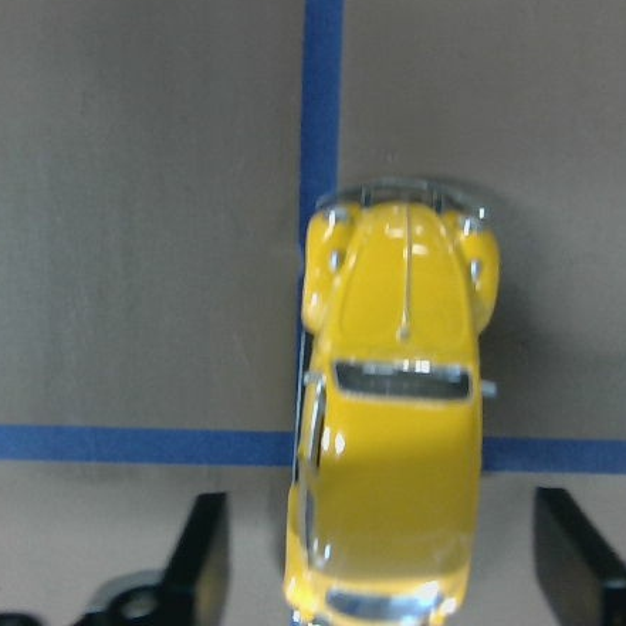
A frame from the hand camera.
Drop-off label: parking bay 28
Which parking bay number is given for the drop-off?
Bay 28
gripper cam: up or down to line up with the car at (395, 415)?
up
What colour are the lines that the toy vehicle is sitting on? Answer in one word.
Blue
How far does the car at (395, 415) sit to either side of the jaws?
right by 2 mm
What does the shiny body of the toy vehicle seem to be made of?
It seems to be made of painted metal or hard plastic.
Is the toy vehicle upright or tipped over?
It is upright, with its roof facing the camera.
Looking at the image, is the tape at (324, 73) situated on the gripper's left or right?
left
Let me know the depth of the car at (395, 415).
140 mm
